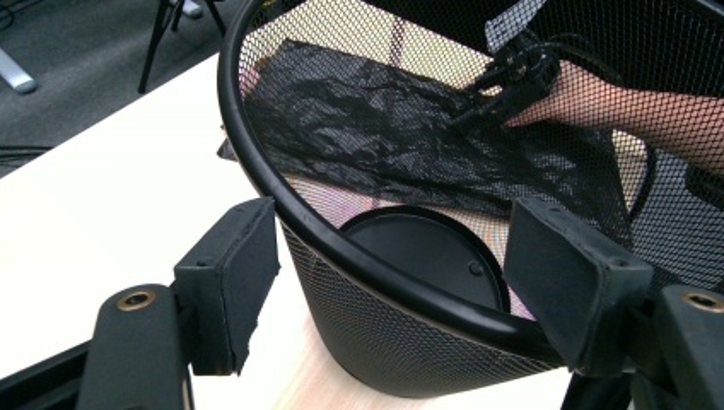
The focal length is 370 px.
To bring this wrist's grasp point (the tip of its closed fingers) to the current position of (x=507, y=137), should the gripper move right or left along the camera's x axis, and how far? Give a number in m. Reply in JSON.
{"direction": "right", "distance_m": 0.161}

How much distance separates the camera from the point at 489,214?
0.41 m

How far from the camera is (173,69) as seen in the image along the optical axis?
5.005ft

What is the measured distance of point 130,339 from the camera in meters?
0.06

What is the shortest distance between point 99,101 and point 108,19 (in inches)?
22.62

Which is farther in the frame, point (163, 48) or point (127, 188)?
point (163, 48)

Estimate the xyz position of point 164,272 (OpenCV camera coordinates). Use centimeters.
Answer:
(-19.7, 6.7, 36.9)

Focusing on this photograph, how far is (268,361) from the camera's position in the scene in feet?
1.09

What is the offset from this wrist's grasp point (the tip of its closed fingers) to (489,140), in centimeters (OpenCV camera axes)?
(13.9, -8.3, 31.9)

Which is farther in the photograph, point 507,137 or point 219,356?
point 507,137

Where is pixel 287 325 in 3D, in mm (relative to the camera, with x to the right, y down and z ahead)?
(-71, 114, 352)

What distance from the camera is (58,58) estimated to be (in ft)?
4.97

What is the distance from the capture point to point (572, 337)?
0.07 meters

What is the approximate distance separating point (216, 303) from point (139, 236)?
382 mm

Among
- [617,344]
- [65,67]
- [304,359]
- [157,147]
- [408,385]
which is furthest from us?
[65,67]

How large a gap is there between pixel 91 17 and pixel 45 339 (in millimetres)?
1933

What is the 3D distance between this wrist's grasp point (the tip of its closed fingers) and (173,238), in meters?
0.35

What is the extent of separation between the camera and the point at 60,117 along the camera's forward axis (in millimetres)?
1337

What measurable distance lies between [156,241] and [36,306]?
0.11 m

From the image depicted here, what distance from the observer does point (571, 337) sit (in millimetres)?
75

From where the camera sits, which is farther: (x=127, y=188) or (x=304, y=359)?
(x=127, y=188)

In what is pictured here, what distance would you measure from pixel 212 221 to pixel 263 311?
0.12m

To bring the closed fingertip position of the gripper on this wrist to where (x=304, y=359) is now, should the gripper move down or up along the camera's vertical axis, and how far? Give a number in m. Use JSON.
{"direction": "down", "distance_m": 0.132}

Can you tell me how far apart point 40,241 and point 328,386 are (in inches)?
13.04

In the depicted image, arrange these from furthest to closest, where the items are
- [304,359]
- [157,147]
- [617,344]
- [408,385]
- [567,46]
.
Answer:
[157,147] → [567,46] → [304,359] → [408,385] → [617,344]

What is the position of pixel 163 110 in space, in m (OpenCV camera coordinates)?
(-0.268, -0.128, 0.497)

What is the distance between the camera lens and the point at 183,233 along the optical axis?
39.5 centimetres
